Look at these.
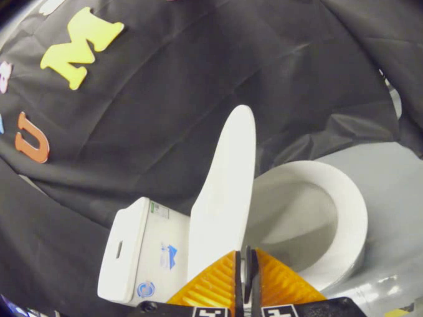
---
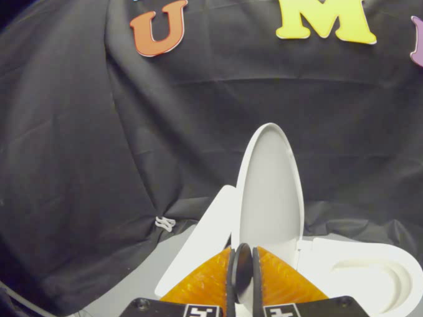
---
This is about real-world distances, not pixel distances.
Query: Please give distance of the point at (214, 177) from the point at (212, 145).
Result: 23.2 centimeters
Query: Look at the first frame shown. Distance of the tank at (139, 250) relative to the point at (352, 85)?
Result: 99.4 centimeters
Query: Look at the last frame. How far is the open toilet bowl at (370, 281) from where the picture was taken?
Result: 36.2 centimeters
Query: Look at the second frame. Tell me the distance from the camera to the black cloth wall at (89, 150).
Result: 90.3 centimeters
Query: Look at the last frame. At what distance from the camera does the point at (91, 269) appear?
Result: 90.8 centimeters
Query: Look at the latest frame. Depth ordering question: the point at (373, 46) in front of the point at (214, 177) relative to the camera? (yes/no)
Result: yes
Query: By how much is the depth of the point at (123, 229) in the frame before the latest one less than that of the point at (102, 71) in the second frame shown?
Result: 29.4 centimeters
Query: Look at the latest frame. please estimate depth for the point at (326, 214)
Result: 101.6 centimeters
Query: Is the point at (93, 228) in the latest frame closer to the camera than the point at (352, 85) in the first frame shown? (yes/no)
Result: no
